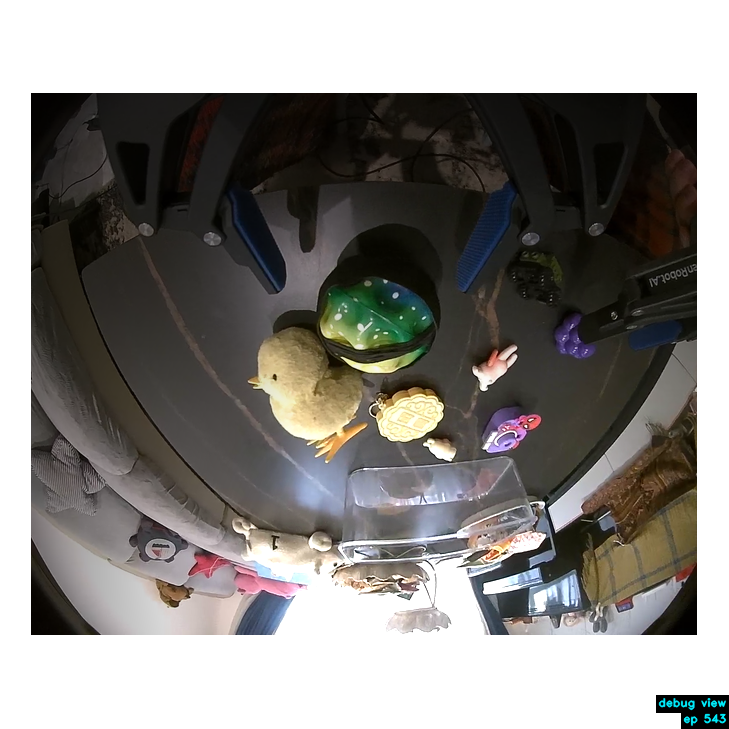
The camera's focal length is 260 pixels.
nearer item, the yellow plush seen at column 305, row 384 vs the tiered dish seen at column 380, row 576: yellow plush
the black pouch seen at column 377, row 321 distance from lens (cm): 10.3
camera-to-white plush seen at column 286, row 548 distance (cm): 46.8
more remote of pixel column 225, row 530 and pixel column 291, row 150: pixel column 225, row 530
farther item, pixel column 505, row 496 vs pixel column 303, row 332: pixel column 505, row 496
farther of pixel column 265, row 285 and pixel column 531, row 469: pixel column 531, row 469
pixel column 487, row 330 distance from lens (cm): 17.2
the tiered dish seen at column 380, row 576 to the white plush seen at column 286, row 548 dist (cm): 23.9
